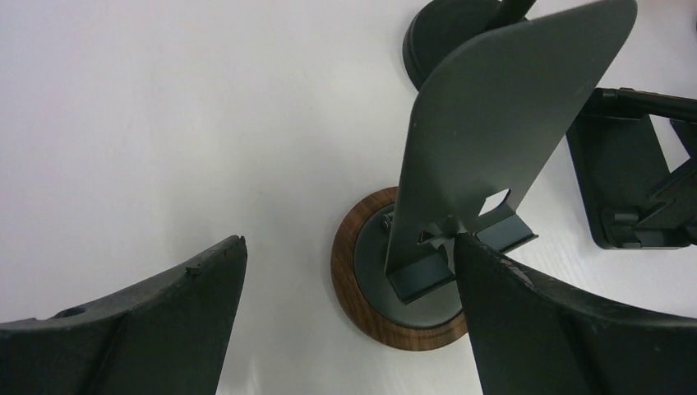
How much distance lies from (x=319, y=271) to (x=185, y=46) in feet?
0.573

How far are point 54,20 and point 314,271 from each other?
9.16 inches

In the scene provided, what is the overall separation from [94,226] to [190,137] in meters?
0.070

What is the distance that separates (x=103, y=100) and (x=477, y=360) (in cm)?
24.4

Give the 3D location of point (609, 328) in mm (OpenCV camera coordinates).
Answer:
(43, 22, 59)

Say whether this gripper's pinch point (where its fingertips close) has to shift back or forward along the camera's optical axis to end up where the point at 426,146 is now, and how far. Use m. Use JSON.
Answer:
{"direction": "back", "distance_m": 0.058}

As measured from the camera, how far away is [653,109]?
22.5 cm

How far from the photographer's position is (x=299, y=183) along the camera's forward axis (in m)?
0.215

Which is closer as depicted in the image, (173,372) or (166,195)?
(173,372)

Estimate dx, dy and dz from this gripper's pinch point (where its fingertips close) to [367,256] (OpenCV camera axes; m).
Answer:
(0.009, 0.013, 0.047)

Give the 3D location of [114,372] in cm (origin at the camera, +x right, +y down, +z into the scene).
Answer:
(-4.5, 3.3, 6.6)

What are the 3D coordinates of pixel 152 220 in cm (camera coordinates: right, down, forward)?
(-11.1, 1.2, 19.5)

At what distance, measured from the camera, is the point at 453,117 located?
0.287 ft

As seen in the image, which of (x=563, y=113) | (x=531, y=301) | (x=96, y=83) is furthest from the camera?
(x=96, y=83)

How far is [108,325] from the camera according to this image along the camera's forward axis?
0.213 feet

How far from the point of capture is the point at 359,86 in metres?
0.247

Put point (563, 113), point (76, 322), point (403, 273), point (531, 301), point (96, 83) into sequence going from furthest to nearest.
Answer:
point (96, 83) → point (403, 273) → point (563, 113) → point (531, 301) → point (76, 322)

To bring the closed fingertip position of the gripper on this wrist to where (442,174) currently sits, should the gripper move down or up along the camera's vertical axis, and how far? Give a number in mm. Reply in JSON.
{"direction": "up", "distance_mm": 26}

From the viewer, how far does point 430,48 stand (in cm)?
25.2

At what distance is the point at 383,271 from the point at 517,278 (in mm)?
104

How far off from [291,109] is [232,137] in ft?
0.138

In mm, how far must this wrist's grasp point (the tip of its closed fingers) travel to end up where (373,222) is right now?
57

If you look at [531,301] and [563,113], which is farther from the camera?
[563,113]

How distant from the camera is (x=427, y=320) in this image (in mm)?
191

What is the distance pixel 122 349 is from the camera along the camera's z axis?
0.068 metres

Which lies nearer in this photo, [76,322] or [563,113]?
[76,322]

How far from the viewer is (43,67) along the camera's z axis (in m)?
0.215
